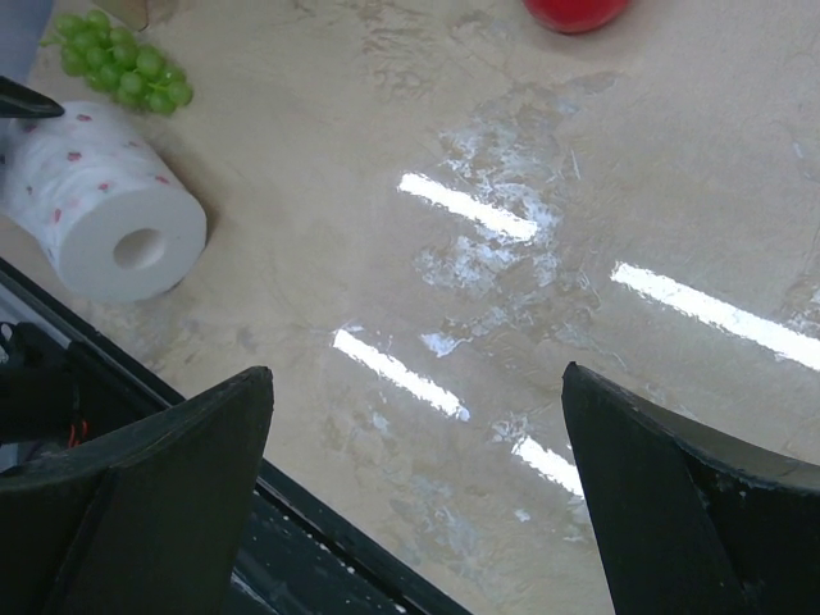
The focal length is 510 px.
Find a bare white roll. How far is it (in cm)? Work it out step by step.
Location: (118, 224)
Edges: (43, 247), (154, 152)
Span in the image = √((154 - 43)² + (247 - 152)²) = 146 px
Real span ≈ 10.0 cm
Distance = focal length × real span / span in the image = 510 × 10.0 / 146 = 34.9 cm
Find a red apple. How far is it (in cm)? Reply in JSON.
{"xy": [577, 22], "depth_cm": 28.7}
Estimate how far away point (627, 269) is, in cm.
29.4
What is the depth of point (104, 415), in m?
0.436
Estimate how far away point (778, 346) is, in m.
0.262
